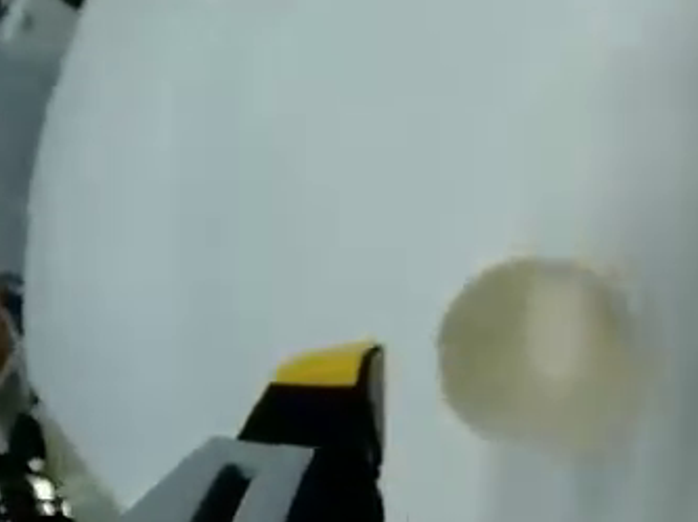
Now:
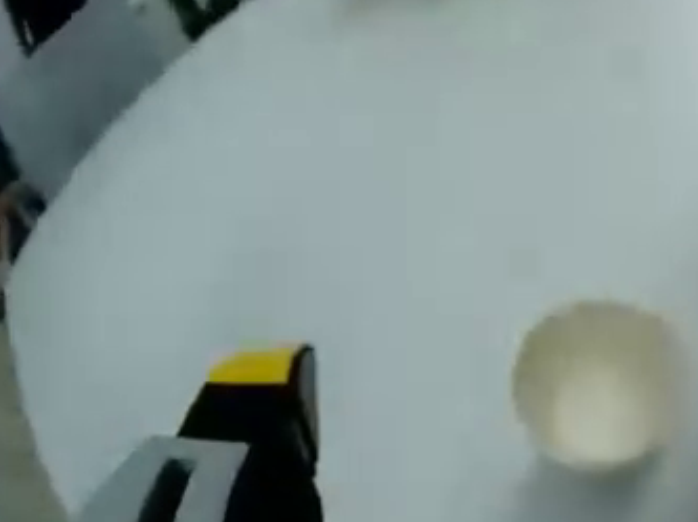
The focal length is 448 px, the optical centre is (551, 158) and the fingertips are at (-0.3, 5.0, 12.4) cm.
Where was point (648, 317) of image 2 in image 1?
[585, 276]
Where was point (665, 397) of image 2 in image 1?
[619, 363]
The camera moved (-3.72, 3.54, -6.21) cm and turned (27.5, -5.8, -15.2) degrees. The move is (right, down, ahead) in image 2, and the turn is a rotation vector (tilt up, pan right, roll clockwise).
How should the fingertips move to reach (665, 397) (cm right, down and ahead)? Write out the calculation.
Same point in image 1: (619, 363)
Lens distortion: large, but it mostly cancels out here
Corrected for the turn = (619, 363) rotated by (-27.5, 5.8, 15.2) degrees = (588, 768)
Parallax in y = 768 - 397 = 371 px
Pixels from centre = 768 - 158 = 610 px
Depth = (focal length · move down - pixels from centre · move ahead) / parallax = (448 · 3.54 - 610 · (-6.21)) / 371 = (1585.92 - (-3788.1)) / 371 = 5374.02 / 371 = 14.5 cm
Right of the camera ≈ 4.2 cm
Down from the camera ≈ 8.8 cm
From the fingertips = (right, down, depth) - fingertips = (4.2, 8.8, 14.5) - (-0.3, 5.0, 12.4) = (4.5, 3.8, 2.1) cm
Between the fingers? no
